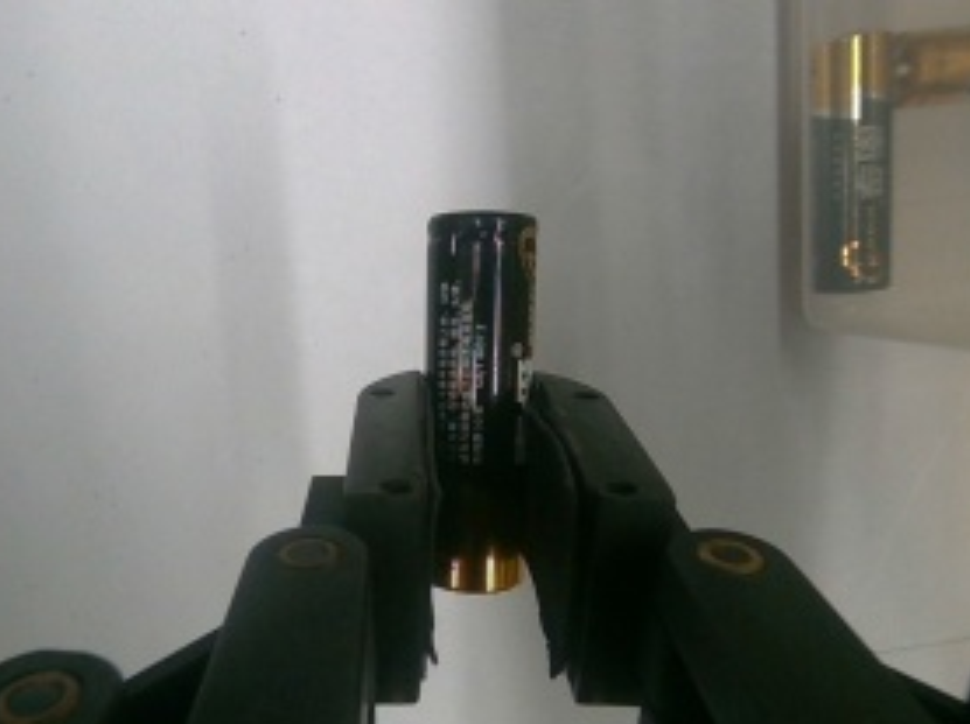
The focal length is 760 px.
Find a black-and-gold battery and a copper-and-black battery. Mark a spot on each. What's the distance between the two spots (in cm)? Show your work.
Black-and-gold battery: pixel (852, 61), depth ≈ 14.4 cm
Copper-and-black battery: pixel (481, 243), depth ≈ 9.4 cm
Offset across the image ≈ 8.8 cm
Depth offset = 14.4 - 9.4 = 5.0 cm
Distance = √(offset across the image² + depth offset²) = √(8.8² + 5.0²) = 10.1 cm
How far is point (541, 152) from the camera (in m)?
0.177
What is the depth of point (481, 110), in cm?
17.4
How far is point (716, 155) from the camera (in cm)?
18.1
